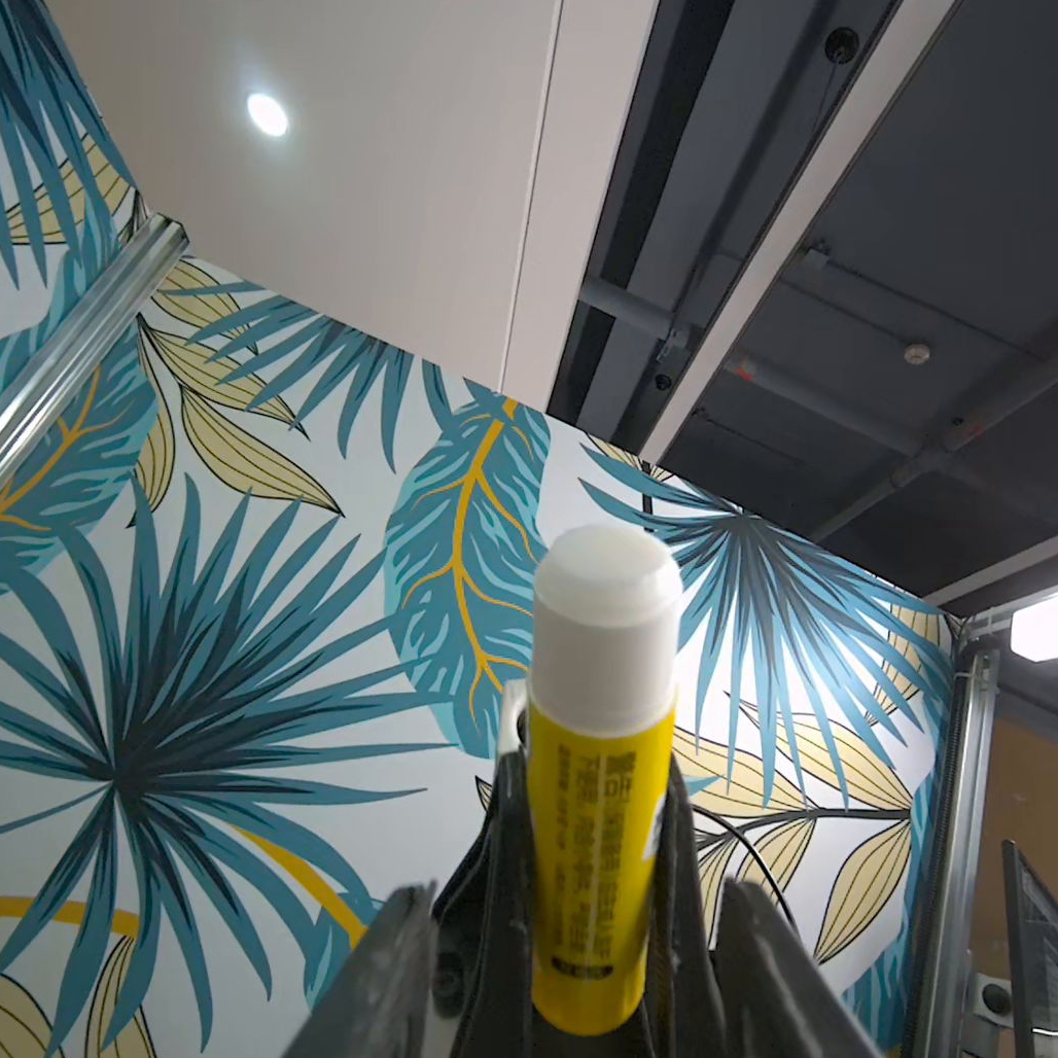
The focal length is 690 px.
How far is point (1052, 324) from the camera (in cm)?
286.2
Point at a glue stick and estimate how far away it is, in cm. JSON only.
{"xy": [605, 582], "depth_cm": 9.7}
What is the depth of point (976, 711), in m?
0.763
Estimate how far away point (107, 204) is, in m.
0.708
